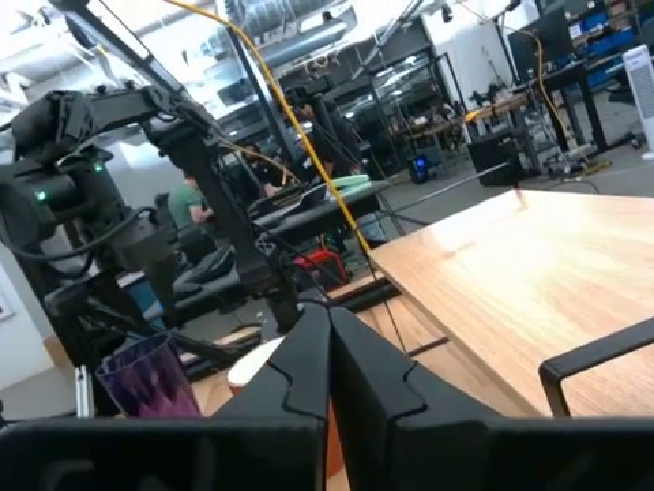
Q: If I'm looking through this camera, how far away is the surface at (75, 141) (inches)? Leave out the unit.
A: 17.1
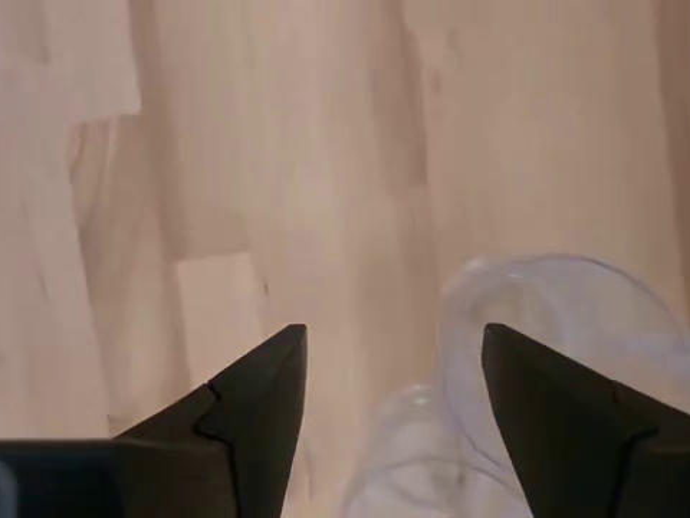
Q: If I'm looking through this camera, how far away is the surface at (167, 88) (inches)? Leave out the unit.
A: 9.3
